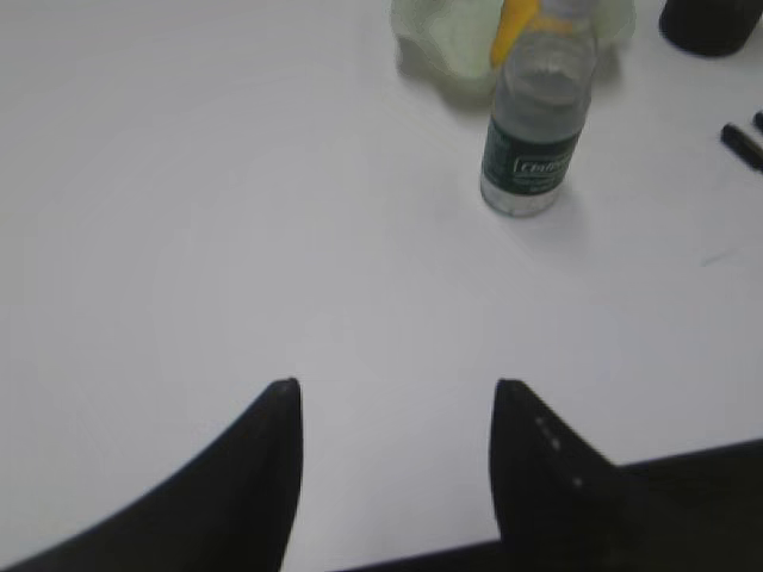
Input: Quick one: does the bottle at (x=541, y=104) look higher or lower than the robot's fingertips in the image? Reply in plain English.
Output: In the image, the bottle at (x=541, y=104) appears higher than the robot's fingertips.
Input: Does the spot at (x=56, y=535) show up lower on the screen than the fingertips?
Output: Yes.
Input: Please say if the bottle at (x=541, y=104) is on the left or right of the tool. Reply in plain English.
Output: Measured against the claw, the bottle at (x=541, y=104) lies right.
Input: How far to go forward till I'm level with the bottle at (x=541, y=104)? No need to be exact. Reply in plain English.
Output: Along the gripper's pointing direction, the bottle at (x=541, y=104) lies ahead of the fingertips by 26 cm.
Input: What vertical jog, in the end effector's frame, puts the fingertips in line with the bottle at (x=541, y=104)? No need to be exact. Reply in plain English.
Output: On the wrist cam picture, the bottle at (x=541, y=104) is away from where the fingers aim, vertically, by 4 cm up.
